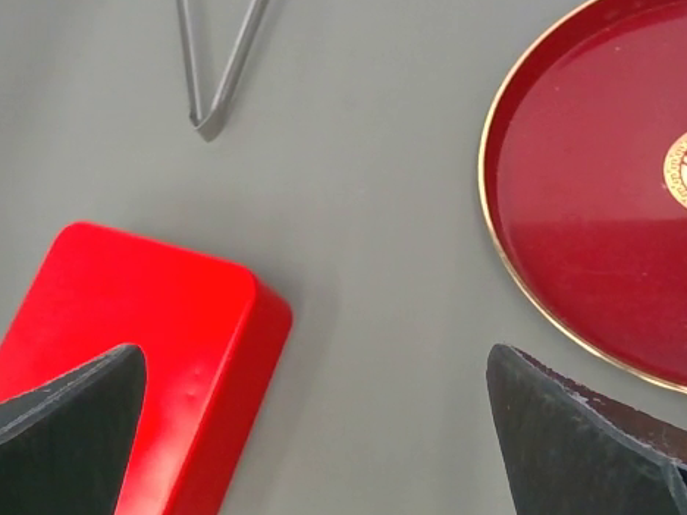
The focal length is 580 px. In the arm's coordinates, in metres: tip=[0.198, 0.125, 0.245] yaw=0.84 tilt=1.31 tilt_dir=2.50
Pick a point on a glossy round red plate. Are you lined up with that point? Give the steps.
Glossy round red plate: at (640, 138)
Where the gripper would land, going straight down: (441, 460)
Offset right in the picture ~ 0.150 m
Offset up in the picture ~ 0.200 m
Picture right, in the arm's axes = (cos(yaw), sin(yaw)) = (cos(0.84), sin(0.84)) = (0.667, 0.745)
Picture up, in the arm's axes = (-sin(yaw), cos(yaw)) = (-0.745, 0.667)
Move = offset right * picture right + offset up * picture up = 0.150 * (0.667, 0.745) + 0.200 * (-0.745, 0.667) = (-0.049, 0.245) m
New position = tip + move = (0.198, 0.125) + (-0.049, 0.245) = (0.149, 0.370) m
Length of the move = sqrt((-0.049)**2 + 0.245**2) = 0.250 m
Lined up (within 0.02 m)? 0.250 >= 0.02, so no
